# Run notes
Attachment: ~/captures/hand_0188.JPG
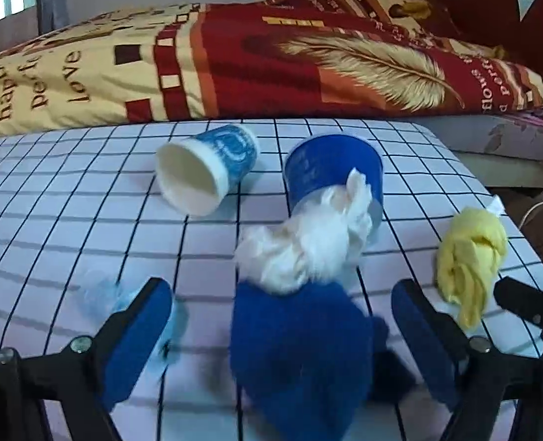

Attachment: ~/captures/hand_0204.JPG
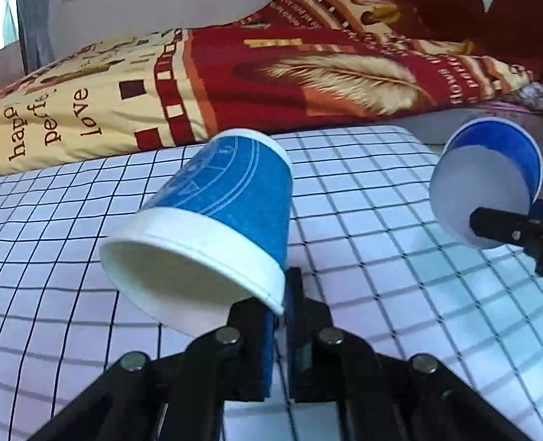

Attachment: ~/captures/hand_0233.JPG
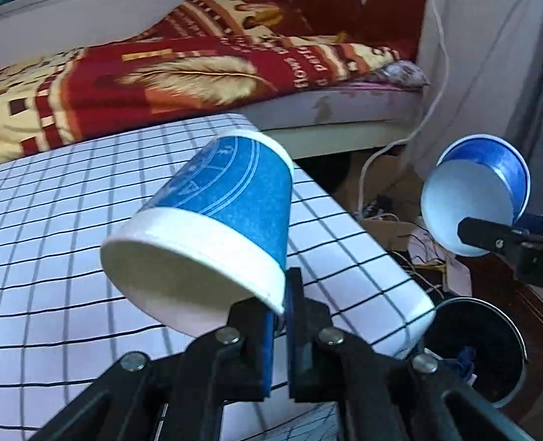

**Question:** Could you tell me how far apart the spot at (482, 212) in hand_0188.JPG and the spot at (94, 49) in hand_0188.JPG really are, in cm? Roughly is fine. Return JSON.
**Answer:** {"result_cm": 56}

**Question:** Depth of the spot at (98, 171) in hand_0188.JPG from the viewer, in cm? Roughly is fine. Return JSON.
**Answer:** {"result_cm": 30}

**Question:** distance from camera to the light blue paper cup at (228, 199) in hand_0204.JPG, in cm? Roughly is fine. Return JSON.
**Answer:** {"result_cm": 10}

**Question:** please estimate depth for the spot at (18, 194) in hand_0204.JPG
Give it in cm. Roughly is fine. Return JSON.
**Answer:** {"result_cm": 37}

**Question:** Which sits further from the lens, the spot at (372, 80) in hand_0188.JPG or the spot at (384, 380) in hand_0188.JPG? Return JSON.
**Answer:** {"result": "spot at (372, 80) in hand_0188.JPG"}

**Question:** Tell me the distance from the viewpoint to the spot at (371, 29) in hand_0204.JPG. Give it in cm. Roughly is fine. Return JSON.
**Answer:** {"result_cm": 105}

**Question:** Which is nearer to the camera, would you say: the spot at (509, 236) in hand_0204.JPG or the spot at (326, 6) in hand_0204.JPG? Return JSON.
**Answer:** {"result": "spot at (509, 236) in hand_0204.JPG"}

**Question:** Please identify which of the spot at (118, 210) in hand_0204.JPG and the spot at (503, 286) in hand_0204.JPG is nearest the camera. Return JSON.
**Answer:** {"result": "spot at (503, 286) in hand_0204.JPG"}

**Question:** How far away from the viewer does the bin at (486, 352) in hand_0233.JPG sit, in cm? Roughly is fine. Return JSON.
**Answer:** {"result_cm": 47}

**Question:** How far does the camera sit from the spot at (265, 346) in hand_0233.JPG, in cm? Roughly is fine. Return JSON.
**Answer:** {"result_cm": 8}

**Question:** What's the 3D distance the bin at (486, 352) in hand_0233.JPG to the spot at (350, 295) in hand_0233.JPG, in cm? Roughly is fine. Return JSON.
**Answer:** {"result_cm": 49}

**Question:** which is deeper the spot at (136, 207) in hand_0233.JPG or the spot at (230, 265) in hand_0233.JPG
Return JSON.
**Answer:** {"result": "spot at (136, 207) in hand_0233.JPG"}

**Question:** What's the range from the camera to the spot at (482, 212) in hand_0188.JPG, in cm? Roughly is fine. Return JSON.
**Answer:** {"result_cm": 20}

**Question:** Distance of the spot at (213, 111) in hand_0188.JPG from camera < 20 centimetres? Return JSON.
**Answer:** {"result": false}

